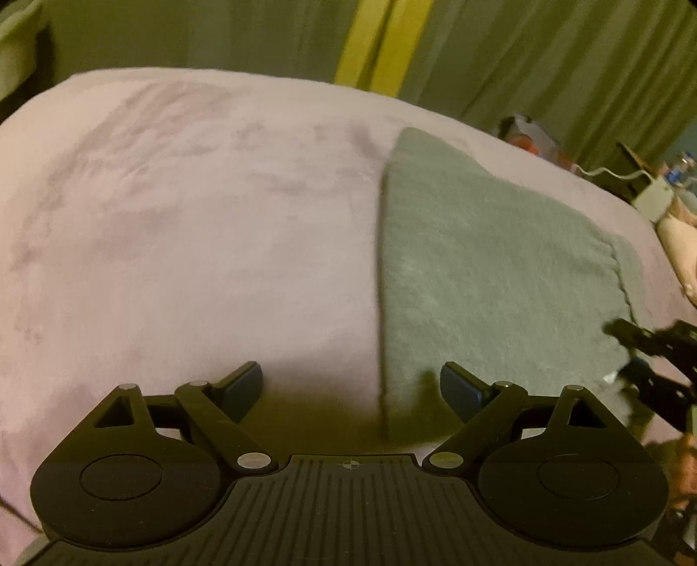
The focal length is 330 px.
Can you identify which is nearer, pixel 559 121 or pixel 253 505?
pixel 253 505

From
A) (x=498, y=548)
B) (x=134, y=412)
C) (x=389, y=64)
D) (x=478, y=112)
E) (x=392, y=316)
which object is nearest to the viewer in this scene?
(x=498, y=548)

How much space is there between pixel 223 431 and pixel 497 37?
1.254 m

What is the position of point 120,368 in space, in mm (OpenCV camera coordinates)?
(-155, 52, 171)

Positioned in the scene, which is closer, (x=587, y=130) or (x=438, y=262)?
(x=438, y=262)

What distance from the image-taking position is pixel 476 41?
0.801 m

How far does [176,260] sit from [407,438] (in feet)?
0.683

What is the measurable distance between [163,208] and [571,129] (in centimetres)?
151.1

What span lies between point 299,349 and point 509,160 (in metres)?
0.442

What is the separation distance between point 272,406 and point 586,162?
1650 mm

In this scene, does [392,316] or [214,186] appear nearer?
[392,316]

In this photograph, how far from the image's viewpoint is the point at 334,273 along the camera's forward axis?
25.3 centimetres

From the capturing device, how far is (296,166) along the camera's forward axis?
0.987 ft

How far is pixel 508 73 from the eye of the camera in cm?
89.8

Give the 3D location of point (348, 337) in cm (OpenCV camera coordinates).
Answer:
(-0.4, 3.3, 22.7)

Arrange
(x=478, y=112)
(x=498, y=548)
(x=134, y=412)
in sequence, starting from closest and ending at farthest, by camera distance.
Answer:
(x=498, y=548), (x=134, y=412), (x=478, y=112)

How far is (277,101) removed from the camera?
0.358m

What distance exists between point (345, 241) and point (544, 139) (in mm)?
1224

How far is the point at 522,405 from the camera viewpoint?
0.083 meters

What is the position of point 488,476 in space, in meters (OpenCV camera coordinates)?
(0.027, 0.038, 0.055)

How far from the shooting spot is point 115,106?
286 millimetres

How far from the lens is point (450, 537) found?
41 millimetres

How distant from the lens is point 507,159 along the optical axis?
446 mm
